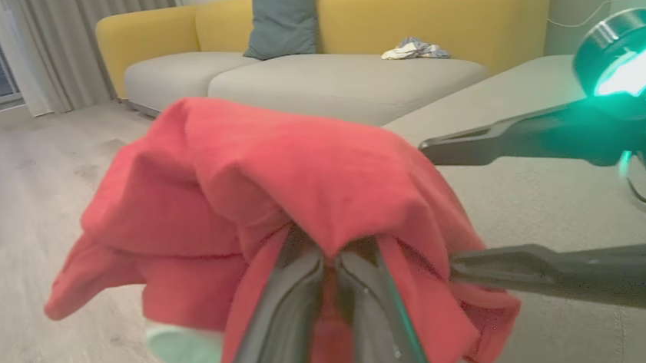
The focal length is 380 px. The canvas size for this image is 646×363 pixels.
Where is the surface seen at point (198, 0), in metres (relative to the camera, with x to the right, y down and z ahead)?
(-1.105, -1.608, 3.306)

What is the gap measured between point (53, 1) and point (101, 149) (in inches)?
71.68

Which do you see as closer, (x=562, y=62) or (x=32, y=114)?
(x=562, y=62)

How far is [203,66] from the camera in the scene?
194.9 cm

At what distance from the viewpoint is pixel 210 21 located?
2601mm

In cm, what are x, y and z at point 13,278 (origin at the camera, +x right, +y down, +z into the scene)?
(-88.1, 27.8, 109.5)

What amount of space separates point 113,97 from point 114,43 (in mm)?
938

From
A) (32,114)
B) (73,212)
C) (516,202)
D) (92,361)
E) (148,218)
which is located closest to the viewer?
(148,218)

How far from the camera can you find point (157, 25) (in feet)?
8.654

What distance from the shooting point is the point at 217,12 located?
98.44 inches

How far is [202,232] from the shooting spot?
0.115 meters

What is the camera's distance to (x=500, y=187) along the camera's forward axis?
47.4cm

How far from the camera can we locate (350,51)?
1.801m

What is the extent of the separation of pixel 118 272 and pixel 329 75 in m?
1.249

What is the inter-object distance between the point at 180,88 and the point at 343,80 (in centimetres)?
105.7

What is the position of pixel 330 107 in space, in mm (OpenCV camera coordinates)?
(23, -233, 1172)

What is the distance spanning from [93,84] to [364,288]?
12.735 feet

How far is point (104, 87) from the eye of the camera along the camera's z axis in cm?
334.5

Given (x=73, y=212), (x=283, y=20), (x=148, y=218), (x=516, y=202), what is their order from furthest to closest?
(x=283, y=20), (x=73, y=212), (x=516, y=202), (x=148, y=218)

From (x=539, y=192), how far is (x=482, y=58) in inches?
41.46

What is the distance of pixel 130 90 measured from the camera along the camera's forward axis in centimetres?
251.5

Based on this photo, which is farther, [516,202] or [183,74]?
[183,74]

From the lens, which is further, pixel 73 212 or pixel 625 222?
pixel 73 212
